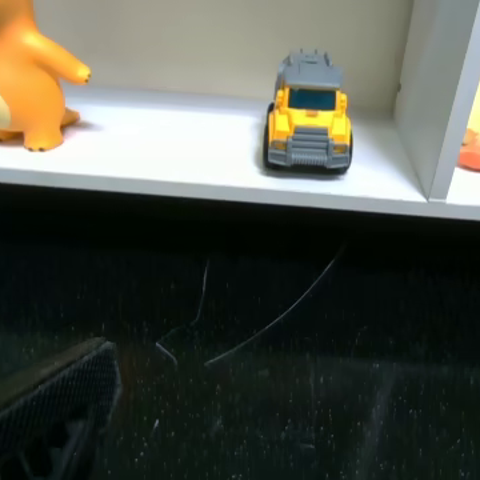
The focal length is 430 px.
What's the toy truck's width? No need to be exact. about 52 mm
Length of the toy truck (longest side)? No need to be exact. about 82 mm
